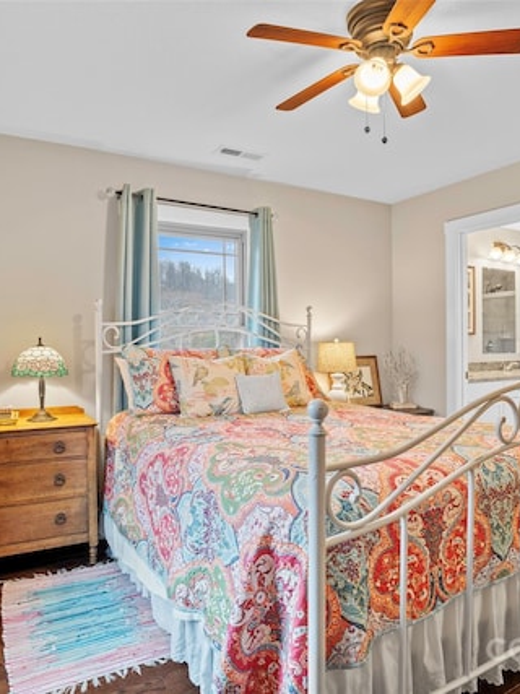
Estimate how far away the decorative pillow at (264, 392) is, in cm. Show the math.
Edges: (237, 392), (284, 392)
Real size ≈ 27.8 cm
Size in the image = 284 - 237 = 47 px
Focal length ≈ 510 px
Distance from the camera = focal length × real size / size in the image = 510 × 27.8 / 47 = 301.7 cm
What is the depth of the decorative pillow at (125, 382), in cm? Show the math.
Edges: (118, 355), (133, 410)
Real size ≈ 34.8 cm
Size in the image = √((133 - 118)² + (410 - 355)²) = 57 px
Distance from the camera = focal length × real size / size in the image = 510 × 34.8 / 57 = 311.4 cm
